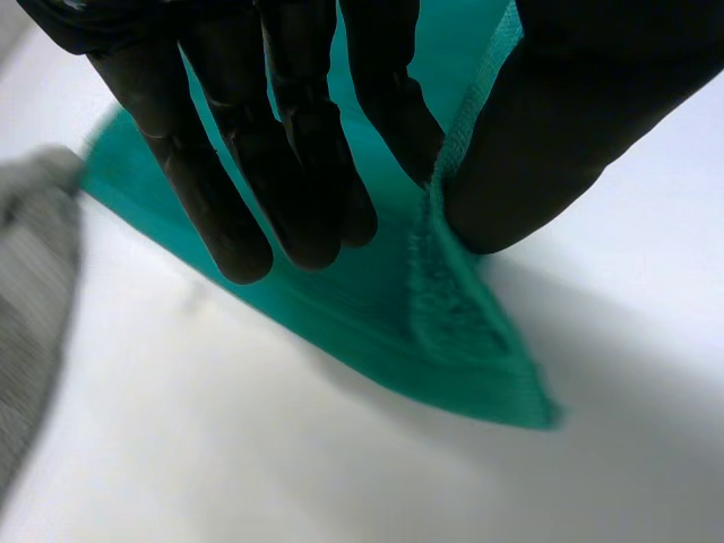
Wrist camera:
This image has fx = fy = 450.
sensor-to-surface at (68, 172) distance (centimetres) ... 31.5
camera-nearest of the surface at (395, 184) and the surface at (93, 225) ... surface at (395, 184)
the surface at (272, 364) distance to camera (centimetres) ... 20.7
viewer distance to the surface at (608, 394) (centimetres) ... 15.9
